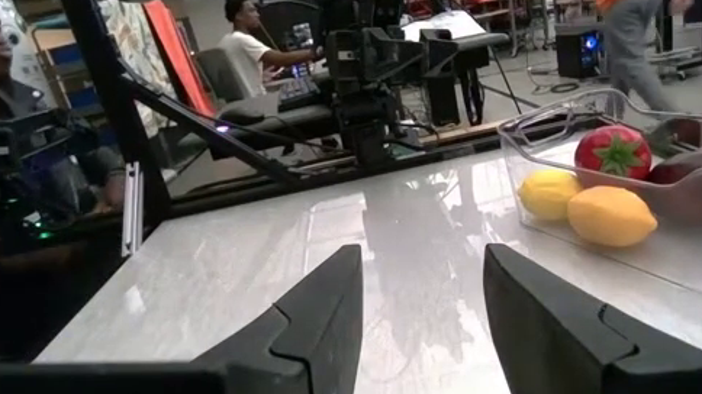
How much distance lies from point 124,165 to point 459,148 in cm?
56.8

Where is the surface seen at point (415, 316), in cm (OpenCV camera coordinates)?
(5.3, 9.8, 38.6)

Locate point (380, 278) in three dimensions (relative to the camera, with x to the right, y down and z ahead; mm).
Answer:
(29, 79, 457)

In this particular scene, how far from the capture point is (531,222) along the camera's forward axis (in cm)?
49.3

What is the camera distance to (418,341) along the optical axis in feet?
1.167

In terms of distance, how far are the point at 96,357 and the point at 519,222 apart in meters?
0.433

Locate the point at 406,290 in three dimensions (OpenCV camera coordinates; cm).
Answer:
(5.1, 8.5, 42.7)

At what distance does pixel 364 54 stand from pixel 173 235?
38.9 cm

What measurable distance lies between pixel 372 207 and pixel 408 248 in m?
0.142

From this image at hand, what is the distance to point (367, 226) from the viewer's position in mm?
581

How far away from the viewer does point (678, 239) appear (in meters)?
0.401

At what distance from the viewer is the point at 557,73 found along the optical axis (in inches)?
197.53

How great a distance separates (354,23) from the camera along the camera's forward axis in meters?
0.595

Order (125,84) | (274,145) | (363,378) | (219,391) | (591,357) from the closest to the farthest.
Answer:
1. (219,391)
2. (591,357)
3. (363,378)
4. (125,84)
5. (274,145)

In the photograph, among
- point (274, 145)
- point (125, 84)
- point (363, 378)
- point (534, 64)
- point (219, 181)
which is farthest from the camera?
point (534, 64)

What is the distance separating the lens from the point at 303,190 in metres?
0.772

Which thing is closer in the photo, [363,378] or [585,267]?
[363,378]

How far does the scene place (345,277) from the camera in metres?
0.087

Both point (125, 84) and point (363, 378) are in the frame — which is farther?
point (125, 84)

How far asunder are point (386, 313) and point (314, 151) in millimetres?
651

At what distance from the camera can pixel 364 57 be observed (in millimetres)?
550

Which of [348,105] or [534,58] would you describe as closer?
[348,105]

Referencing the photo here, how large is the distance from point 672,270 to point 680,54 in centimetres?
531.2
